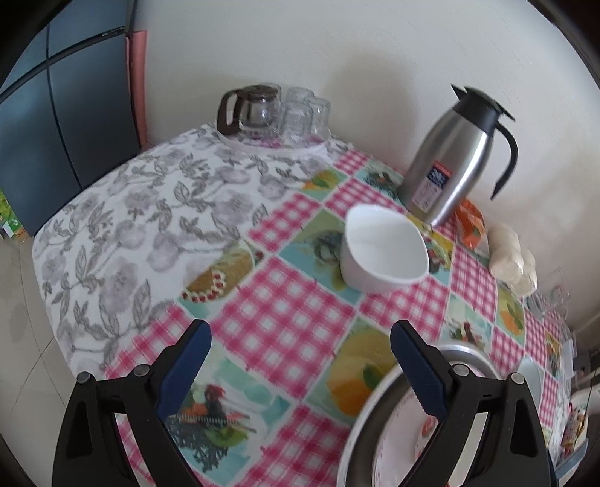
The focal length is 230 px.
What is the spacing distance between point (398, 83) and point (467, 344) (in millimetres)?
522

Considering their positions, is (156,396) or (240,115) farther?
(240,115)

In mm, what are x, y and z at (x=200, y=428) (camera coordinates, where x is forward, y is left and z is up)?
(144, 91, -166)

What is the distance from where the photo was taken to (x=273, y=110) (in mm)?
427

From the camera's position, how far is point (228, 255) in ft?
0.897

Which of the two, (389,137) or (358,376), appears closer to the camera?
(358,376)

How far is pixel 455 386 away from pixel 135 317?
0.917 feet

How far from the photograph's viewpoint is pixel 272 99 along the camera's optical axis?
0.415m

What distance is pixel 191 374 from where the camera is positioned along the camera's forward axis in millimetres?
79

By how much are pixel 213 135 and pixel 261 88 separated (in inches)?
5.96

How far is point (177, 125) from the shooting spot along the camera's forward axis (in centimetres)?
90.5

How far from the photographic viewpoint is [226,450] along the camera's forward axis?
5.36 inches

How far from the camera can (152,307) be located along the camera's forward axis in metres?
0.211

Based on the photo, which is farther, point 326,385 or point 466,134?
point 466,134

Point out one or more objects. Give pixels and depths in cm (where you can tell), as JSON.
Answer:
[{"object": "small white bowl", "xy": [382, 251], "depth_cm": 31.8}, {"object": "glass pot", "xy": [270, 116]}, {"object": "basin", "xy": [379, 406], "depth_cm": 14.0}]

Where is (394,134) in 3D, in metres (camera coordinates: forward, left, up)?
(0.482, -0.226, 0.265)

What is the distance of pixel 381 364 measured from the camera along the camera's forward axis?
8.63 inches

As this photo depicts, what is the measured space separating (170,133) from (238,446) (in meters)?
1.292
